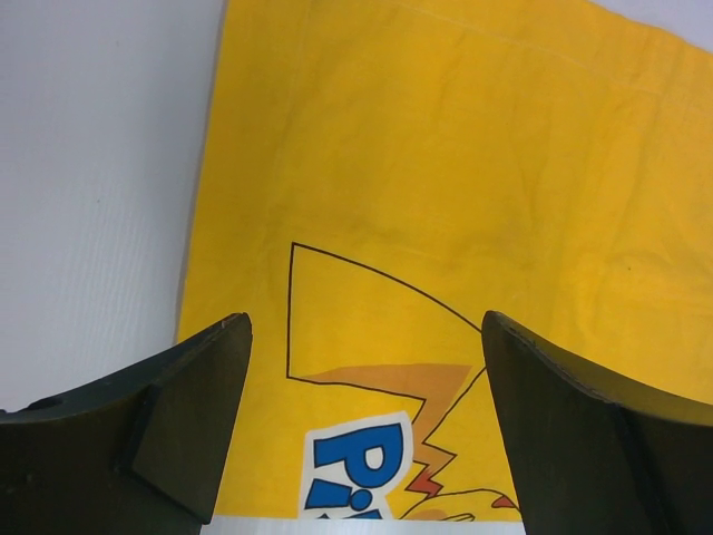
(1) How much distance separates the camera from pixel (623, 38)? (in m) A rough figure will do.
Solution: 0.30
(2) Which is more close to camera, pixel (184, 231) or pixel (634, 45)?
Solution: pixel (184, 231)
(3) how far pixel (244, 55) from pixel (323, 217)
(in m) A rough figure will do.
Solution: 0.10
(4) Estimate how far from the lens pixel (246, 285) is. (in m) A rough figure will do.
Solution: 0.27
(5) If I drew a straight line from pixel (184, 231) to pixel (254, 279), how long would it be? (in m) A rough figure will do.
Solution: 0.05
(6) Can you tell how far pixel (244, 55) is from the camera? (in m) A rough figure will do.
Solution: 0.25
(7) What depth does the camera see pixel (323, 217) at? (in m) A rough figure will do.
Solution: 0.27
